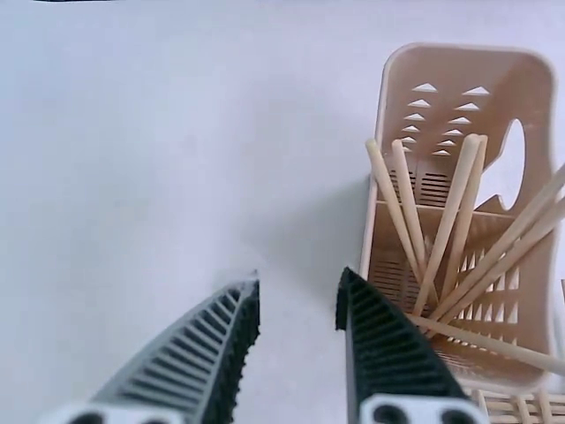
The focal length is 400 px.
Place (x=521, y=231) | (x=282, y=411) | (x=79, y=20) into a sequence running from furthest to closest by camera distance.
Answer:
(x=79, y=20) → (x=282, y=411) → (x=521, y=231)

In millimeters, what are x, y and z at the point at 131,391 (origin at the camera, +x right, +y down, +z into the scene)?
(-31, 36, 82)

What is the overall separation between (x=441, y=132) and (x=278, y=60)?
0.589 ft

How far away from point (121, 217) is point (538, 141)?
12.92 inches

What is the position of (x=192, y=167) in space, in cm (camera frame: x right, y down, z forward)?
(-8.4, -4.4, 36.8)

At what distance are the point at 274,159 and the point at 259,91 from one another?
0.228 ft

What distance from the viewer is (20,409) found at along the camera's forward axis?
1.149 ft

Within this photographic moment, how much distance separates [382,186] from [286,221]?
0.17m

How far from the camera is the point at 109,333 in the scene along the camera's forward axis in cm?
34.9

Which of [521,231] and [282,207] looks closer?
[521,231]

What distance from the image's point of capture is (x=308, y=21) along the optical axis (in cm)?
37.8

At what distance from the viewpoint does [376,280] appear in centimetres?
31.4

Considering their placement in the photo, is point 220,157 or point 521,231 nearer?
point 521,231

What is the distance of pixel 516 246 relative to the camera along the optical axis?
17.8 centimetres

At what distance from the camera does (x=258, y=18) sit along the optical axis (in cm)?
38.9

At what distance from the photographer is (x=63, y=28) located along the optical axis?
43.5 cm

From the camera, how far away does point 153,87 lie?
39.6cm

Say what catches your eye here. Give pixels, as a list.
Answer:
- basket (458,221)
